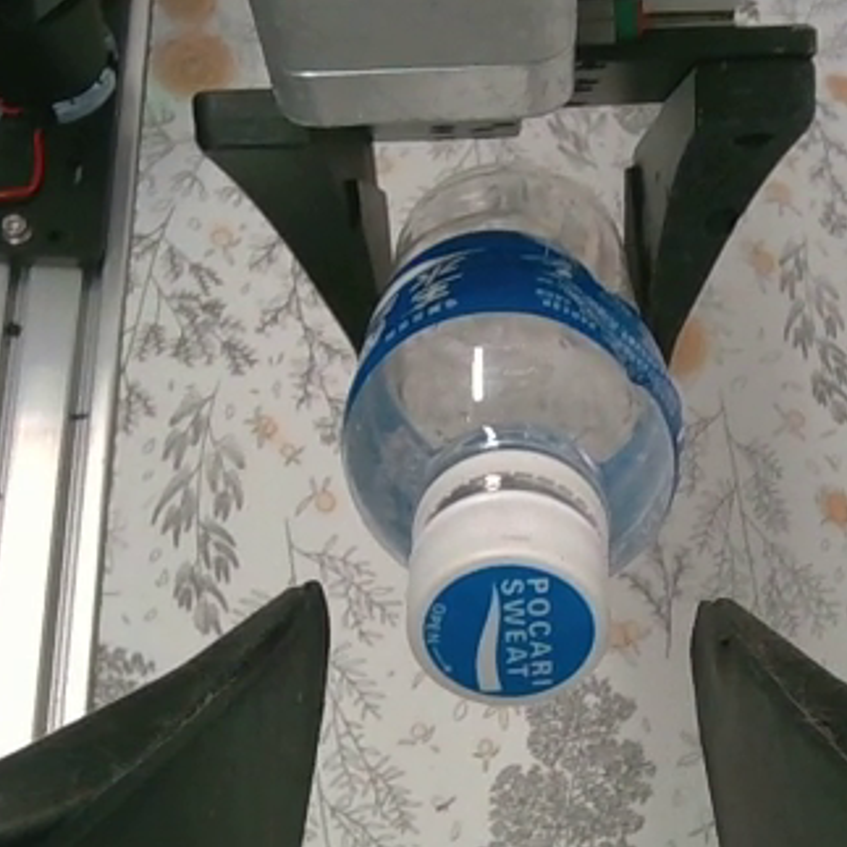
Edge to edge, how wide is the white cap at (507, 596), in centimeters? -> 2.8 centimeters.
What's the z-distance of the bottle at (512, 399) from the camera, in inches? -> 6.4 inches.
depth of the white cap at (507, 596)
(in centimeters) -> 13.9 centimeters.
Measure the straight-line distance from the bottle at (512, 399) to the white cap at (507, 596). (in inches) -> 1.5 inches.
